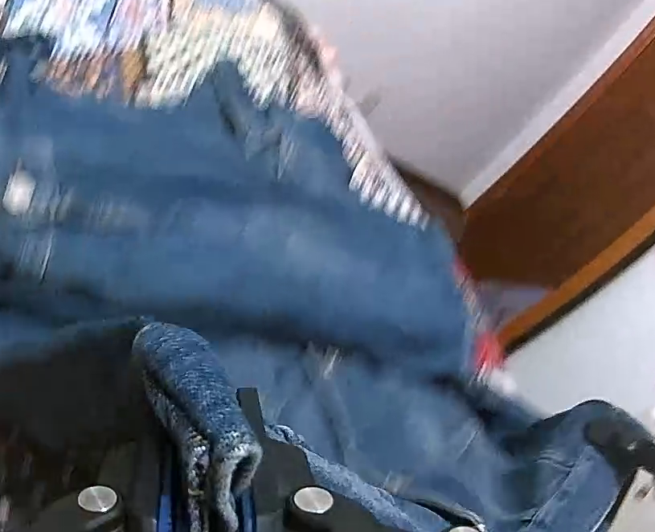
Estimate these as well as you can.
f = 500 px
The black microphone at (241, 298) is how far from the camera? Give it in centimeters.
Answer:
I can't see the black microphone here.
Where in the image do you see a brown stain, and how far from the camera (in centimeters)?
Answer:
I can't find the brown stain in this picture.
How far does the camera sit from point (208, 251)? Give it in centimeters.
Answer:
approx. 31.0 centimetres
